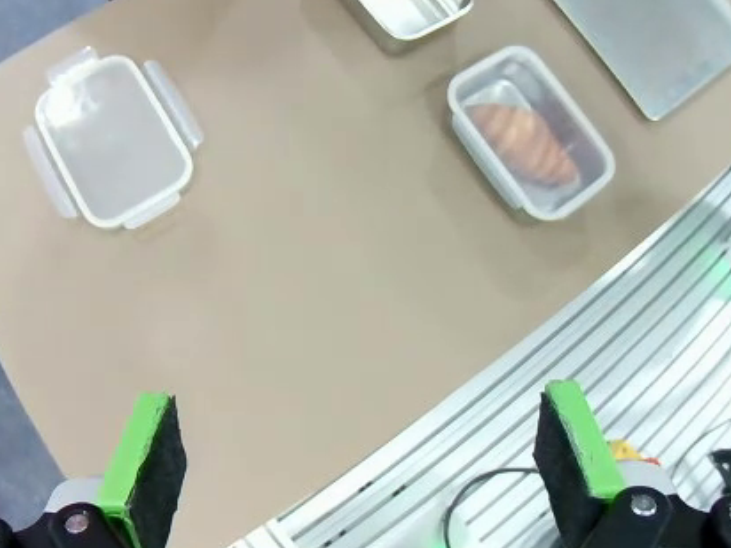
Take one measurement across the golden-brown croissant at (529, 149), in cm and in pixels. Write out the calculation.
True size ≈ 11.3 cm
Edges: (496, 105), (555, 183)
Size in the image = √((555 − 496)² + (183 − 105)²) = 98 px
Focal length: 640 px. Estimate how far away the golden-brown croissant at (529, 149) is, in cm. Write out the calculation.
Depth = focal length × true size ÷ size in the image = 640 × 11.3 ÷ 98 = 73.8 cm
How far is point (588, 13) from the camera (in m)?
0.81
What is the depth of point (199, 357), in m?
0.62
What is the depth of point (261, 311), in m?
0.64
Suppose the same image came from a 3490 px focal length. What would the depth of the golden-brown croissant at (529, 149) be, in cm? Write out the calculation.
Depth = focal length × true size ÷ size in the image = 3490 × 11.3 ÷ 98 = 402.4 cm
